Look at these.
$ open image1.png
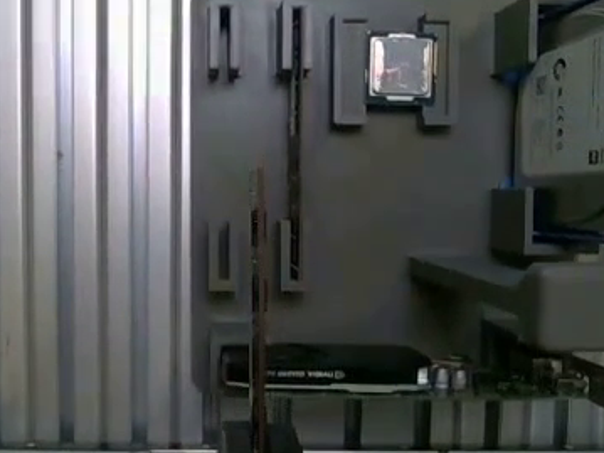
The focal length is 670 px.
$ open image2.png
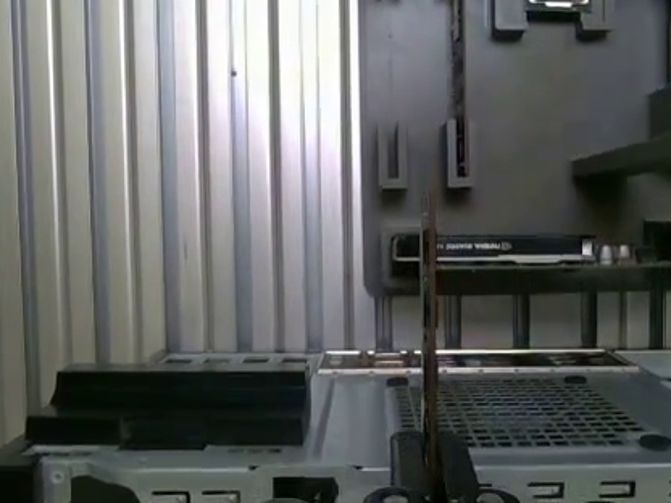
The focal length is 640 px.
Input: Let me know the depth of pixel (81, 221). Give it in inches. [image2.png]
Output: 14.2 inches.
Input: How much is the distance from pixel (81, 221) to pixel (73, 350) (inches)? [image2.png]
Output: 2.8 inches.
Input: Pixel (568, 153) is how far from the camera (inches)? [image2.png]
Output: 13.5 inches.
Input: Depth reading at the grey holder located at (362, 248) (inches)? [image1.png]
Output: 14.2 inches.
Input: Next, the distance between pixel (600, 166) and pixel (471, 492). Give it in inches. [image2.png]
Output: 8.8 inches.
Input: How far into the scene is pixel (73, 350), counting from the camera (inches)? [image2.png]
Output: 14.4 inches.
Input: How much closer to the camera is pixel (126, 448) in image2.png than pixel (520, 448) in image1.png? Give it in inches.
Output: 7.1 inches.
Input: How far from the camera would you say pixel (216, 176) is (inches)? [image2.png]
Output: 14.1 inches.
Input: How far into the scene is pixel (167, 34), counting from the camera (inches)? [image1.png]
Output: 13.6 inches.
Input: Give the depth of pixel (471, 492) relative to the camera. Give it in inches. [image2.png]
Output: 4.8 inches.
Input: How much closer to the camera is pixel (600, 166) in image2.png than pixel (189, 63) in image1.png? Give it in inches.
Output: 1.8 inches.
